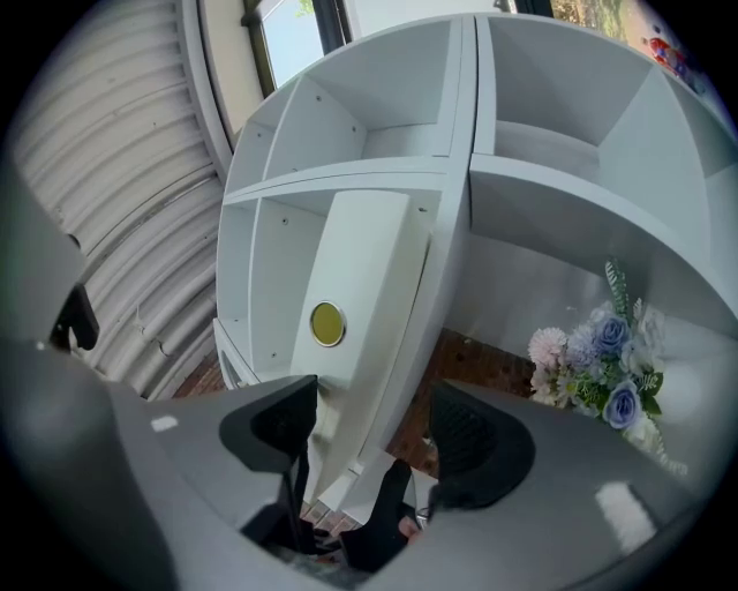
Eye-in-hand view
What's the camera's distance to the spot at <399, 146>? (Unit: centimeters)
34.7 cm
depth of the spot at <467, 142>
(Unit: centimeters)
9.6 cm
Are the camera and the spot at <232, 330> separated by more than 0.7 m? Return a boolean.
False
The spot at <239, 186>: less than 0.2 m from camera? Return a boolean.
False
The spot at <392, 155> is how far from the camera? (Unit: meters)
0.359 m
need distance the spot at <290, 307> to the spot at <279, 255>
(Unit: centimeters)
12.7 cm
